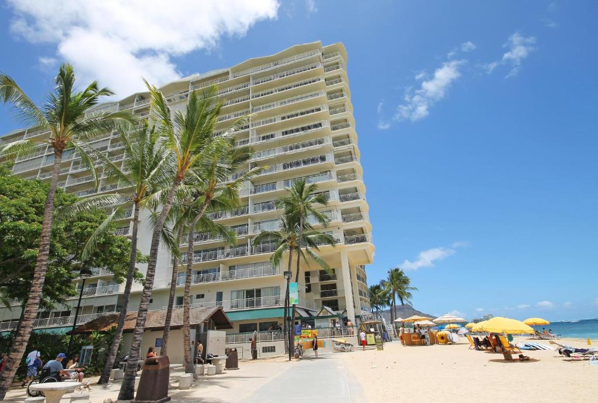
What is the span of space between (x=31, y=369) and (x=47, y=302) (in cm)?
744

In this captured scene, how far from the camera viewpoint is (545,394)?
26.0 feet

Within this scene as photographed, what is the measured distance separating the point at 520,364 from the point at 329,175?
23407 millimetres

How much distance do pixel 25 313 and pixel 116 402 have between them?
152 inches

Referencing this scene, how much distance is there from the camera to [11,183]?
17.6 meters

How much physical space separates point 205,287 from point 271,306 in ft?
26.3

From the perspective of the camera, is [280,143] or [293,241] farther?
[280,143]

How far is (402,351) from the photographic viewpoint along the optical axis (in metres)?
22.4

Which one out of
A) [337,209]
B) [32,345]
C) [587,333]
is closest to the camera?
[32,345]

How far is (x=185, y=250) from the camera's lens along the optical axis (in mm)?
36781

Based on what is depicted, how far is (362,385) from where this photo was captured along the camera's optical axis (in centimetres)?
1003

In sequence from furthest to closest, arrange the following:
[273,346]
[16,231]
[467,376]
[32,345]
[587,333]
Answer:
[587,333] → [273,346] → [32,345] → [16,231] → [467,376]

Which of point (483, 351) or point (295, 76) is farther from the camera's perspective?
point (295, 76)

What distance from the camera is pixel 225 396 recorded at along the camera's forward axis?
9.31 m

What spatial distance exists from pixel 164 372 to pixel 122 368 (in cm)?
1202

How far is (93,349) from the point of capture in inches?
776

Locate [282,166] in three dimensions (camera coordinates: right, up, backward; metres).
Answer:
(-1.85, 3.98, -37.03)

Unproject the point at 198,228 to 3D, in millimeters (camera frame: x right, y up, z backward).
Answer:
(-6474, -1736, -20734)

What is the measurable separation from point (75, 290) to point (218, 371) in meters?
12.0

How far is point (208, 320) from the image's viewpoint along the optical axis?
65.0 ft

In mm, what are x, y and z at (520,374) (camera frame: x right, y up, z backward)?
(7725, -6041, -11211)

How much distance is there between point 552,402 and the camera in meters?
7.18

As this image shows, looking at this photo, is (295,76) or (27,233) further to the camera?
(295,76)
